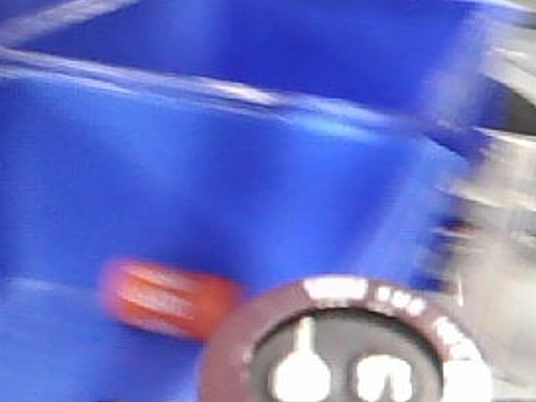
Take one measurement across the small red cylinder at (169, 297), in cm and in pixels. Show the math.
Actual size ≈ 4.3 cm
Opposite edges: (162, 334), (175, 268)
Apparent size = √((175 - 162)² + (334 - 268)²) = 67 px
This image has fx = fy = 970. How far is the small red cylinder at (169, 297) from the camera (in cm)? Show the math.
Distance = focal length × actual size / apparent size = 970 × 4.3 / 67 = 62.3 cm
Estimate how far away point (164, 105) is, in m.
0.62
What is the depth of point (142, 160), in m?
0.64
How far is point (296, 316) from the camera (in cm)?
10.6
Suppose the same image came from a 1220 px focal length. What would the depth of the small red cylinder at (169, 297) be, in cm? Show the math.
Distance = focal length × actual size / apparent size = 1220 × 4.3 / 67 = 78.3 cm
